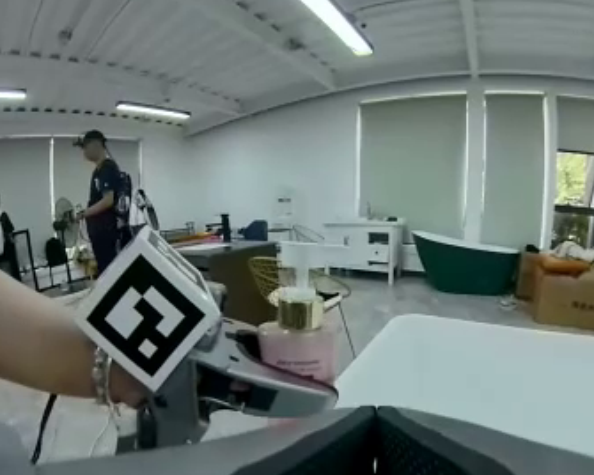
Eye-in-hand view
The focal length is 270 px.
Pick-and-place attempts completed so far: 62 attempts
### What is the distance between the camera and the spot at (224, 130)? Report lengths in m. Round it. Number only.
5.3

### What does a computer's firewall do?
Blocks unwanted network traffic

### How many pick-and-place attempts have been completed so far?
62 attempts have been completed so far.

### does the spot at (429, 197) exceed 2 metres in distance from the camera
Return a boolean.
True

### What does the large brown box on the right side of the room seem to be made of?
Cardboard

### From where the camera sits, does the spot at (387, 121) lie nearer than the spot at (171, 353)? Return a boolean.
False

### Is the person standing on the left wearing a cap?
Yes, the person on the left is wearing a cap.

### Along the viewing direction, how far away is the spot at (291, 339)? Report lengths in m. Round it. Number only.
0.2

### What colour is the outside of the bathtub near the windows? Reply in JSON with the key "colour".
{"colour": "green"}

